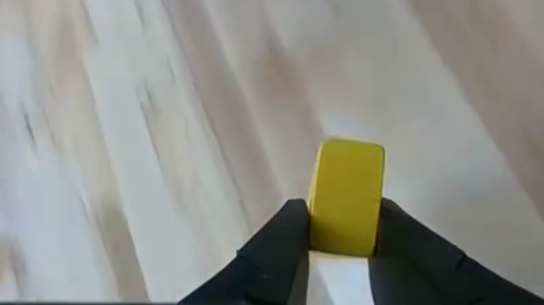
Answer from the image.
the yellow block located at column 344, row 195 z distance from camera:
10 centimeters
